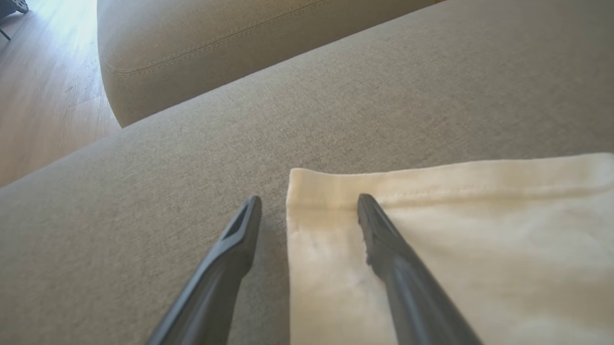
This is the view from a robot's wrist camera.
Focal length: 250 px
Determine whether pixel <41, 249> is positioned at a distance of less than 0.05 meters from the camera. No
From where this photo was taken, how far away is pixel <275, 262>? 0.092 meters
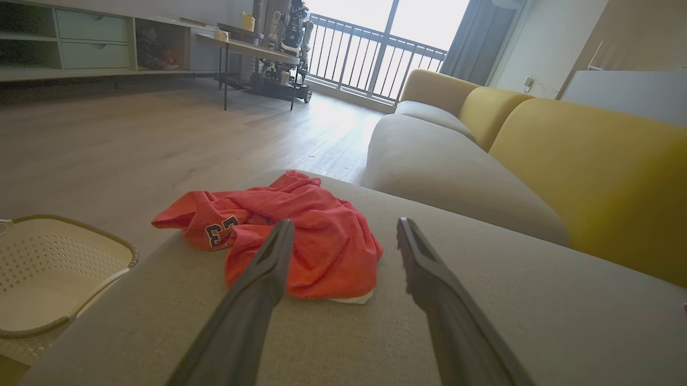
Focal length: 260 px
Determine whether pixel <416, 235> is positioned at a distance of less than 0.22 meters from the camera. Yes
From where this photo was taken, how far away is pixel <220, 37>? 1.777 meters
